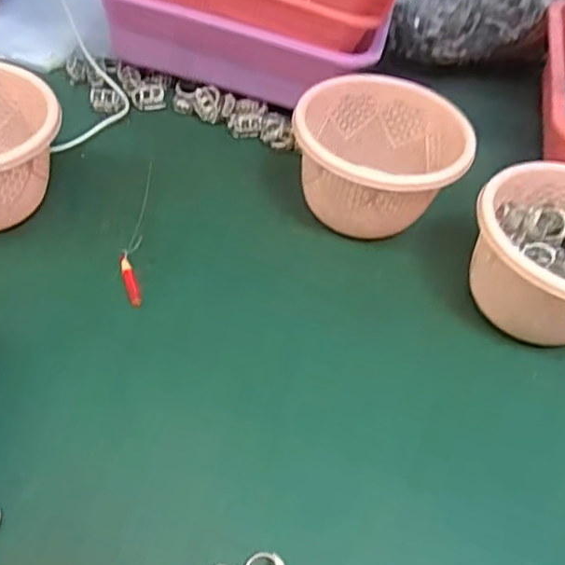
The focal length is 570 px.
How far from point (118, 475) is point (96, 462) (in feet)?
0.06

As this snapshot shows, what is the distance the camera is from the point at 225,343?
1.374ft

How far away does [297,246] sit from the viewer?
0.51 m

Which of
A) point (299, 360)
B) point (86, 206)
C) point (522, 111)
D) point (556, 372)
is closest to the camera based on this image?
point (299, 360)

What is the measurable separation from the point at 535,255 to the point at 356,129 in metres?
0.21

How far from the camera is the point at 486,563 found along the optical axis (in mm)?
352

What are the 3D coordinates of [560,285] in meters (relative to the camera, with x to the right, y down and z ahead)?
(0.197, 0.006, 0.438)

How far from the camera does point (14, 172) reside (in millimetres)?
444

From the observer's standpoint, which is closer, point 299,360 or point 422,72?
point 299,360

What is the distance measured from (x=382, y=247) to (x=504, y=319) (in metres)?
0.12

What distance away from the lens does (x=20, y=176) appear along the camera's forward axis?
450 mm

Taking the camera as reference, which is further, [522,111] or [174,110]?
[522,111]

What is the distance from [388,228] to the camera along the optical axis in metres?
0.52

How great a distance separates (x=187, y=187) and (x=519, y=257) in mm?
291

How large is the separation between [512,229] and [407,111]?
157 millimetres

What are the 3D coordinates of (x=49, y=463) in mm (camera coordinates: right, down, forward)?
(-150, 116, 344)

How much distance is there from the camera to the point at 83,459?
349 millimetres

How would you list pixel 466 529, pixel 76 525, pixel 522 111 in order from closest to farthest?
1. pixel 76 525
2. pixel 466 529
3. pixel 522 111

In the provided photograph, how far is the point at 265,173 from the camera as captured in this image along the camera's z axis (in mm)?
581

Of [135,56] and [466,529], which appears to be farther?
[135,56]

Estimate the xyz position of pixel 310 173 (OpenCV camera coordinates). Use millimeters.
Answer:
(21, -90, 519)

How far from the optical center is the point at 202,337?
42.1 centimetres

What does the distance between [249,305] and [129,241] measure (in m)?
0.13
